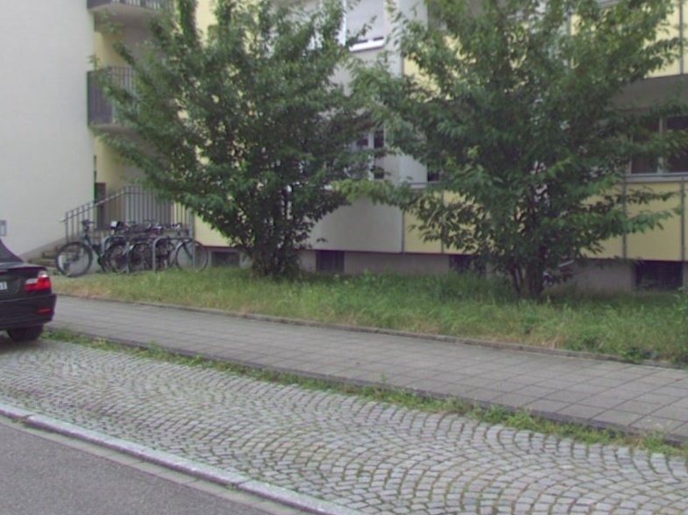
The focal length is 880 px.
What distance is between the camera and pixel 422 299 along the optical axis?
11.3 m

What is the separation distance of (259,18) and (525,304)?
23.8ft

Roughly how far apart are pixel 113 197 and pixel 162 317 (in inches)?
333

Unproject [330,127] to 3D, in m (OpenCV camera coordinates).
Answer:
(-0.22, -2.28, 15.81)

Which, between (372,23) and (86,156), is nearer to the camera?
(372,23)

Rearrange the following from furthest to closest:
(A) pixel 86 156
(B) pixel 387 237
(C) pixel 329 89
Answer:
(A) pixel 86 156, (B) pixel 387 237, (C) pixel 329 89

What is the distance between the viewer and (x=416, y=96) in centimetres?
1125

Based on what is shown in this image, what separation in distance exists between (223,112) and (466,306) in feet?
19.1

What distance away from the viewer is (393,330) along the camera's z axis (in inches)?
404

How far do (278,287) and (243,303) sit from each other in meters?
2.01

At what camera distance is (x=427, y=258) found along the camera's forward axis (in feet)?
54.2

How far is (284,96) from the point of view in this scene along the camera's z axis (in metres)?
13.3

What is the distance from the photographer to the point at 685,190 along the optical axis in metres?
12.6

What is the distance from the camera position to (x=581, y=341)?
8.45 metres

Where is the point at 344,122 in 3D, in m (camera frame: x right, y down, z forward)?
(0.02, -2.32, 15.42)

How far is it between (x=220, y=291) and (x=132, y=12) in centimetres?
1082

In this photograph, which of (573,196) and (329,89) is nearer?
(573,196)

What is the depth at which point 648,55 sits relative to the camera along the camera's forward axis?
1072 centimetres

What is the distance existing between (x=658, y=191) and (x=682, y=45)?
2.91 meters

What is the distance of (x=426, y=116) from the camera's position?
10648 millimetres

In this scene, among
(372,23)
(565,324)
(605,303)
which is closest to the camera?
(565,324)

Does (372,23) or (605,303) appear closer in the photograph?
(605,303)

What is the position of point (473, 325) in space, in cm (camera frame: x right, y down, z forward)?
(142, 71, 949)
